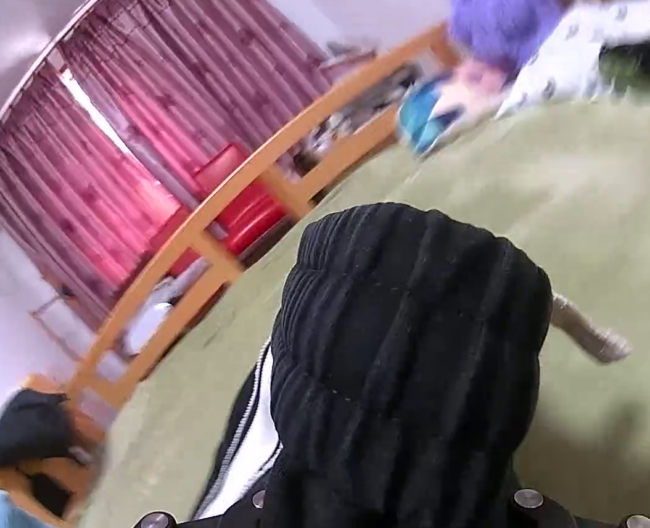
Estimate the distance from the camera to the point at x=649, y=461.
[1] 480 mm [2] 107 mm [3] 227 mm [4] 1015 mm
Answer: [2]
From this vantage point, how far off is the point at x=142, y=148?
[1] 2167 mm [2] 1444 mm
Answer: [1]
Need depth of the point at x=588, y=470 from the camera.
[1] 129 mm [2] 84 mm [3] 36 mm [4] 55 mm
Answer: [1]
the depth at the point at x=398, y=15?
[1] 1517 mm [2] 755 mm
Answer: [1]
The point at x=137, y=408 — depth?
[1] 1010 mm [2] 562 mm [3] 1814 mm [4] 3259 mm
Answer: [1]
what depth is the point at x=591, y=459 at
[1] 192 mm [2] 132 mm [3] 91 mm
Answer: [2]
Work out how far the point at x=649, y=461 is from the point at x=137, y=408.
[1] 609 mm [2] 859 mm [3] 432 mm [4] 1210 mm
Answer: [4]
